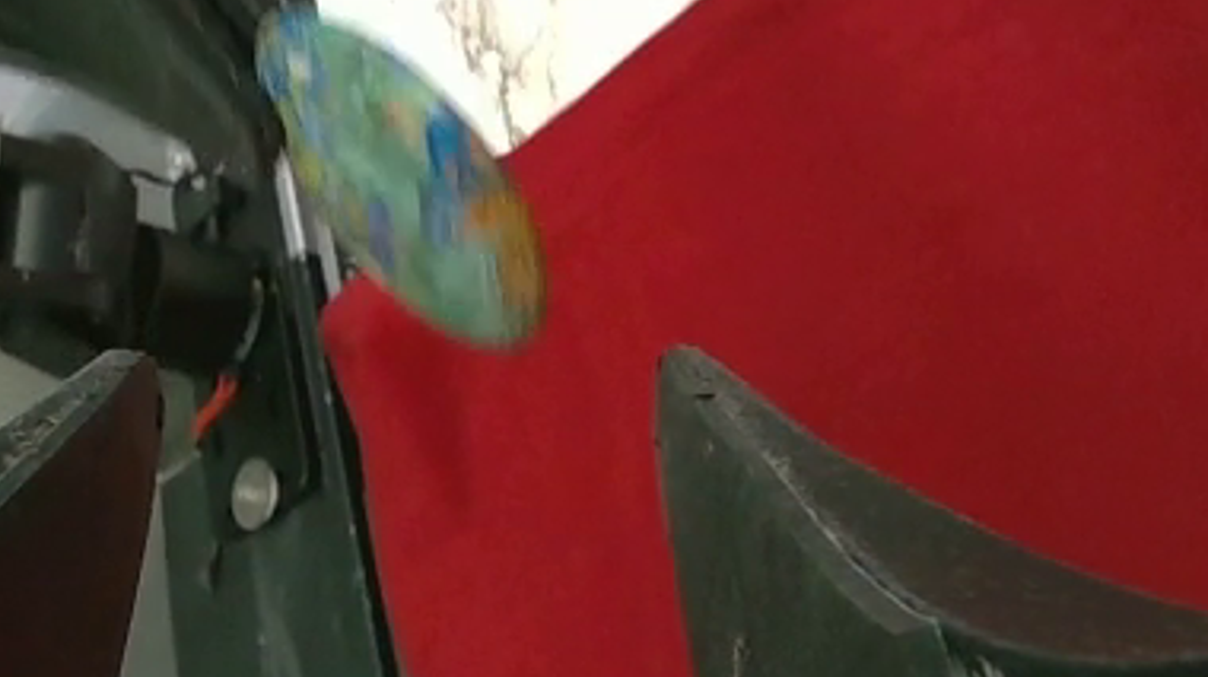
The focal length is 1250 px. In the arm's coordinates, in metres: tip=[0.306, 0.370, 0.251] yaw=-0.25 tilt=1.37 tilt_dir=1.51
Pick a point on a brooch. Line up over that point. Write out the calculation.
Brooch: pixel (398, 176)
Going straight down, the gripper lands at: (1081, 567)
Gap right in the picture ≈ 0.021 m (measured in the arm's xy plane; from this camera angle, the point appears left of the landing spot)
Gap up in the picture ≈ 0.012 m
Picture right, in the arm's axes = (cos(yaw), sin(yaw)) = (cos(-0.25), sin(-0.25)) = (0.969, -0.247)
Picture up, in the arm's axes = (-sin(yaw), cos(yaw)) = (0.247, 0.969)
Move = gap right × picture right + gap up × picture up = 0.021 × (0.969, -0.247) + 0.012 × (0.247, 0.969) = (0.023, 0.006) m
New position = tip + move = (0.306, 0.370) + (0.023, 0.006) = (0.329, 0.376) m
Distance to move = √(0.023² + 0.006²) = 0.024 m
Lined up to begin with (within 0.02 m)? 0.024 ≥ 0.02, so no
